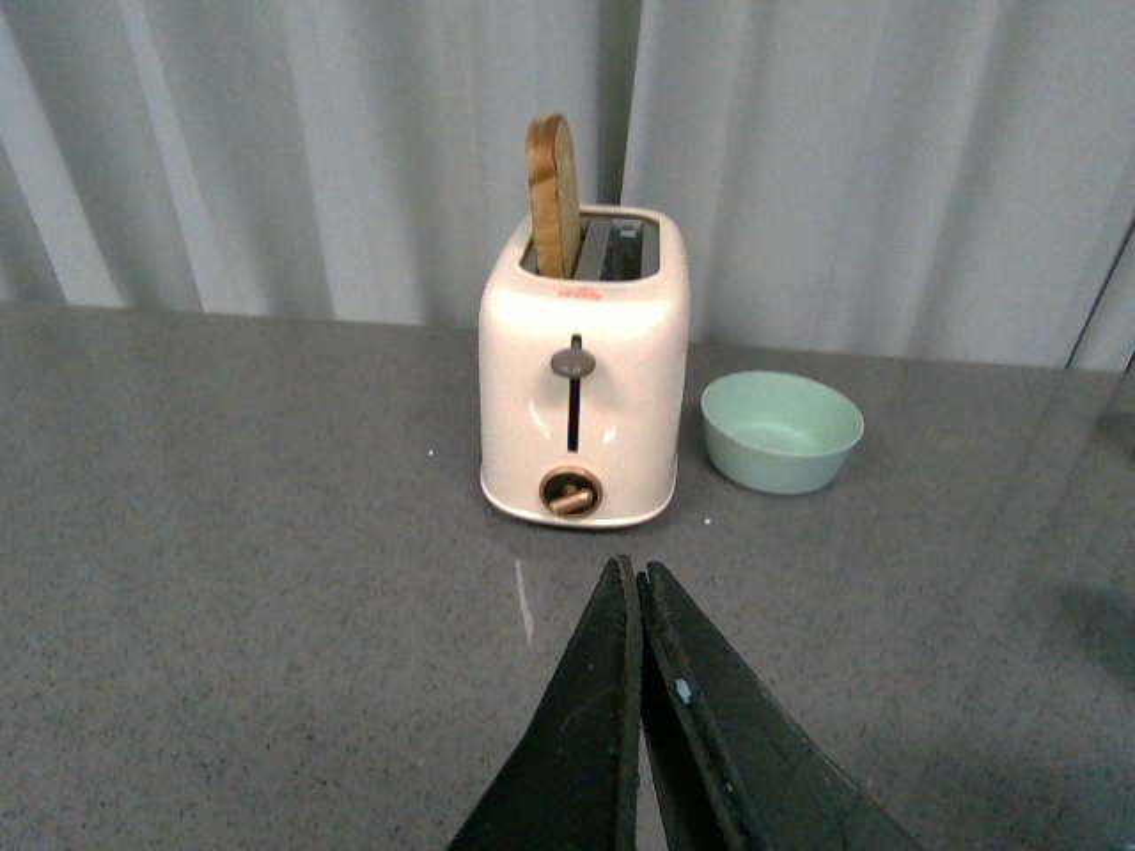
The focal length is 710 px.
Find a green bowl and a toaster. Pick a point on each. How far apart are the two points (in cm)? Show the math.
Green bowl: pixel (782, 433), depth ≈ 58.6 cm
Toaster: pixel (580, 353), depth ≈ 37.8 cm
Gap across the image ≈ 17.6 cm
Depth gap = 58.6 - 37.8 = 20.8 cm
Distance = √(gap across the image² + depth gap²) = √(17.6² + 20.8²) = 27.2 cm
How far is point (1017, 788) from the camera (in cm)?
32.7
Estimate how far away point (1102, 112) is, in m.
0.582
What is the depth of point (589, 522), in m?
0.455
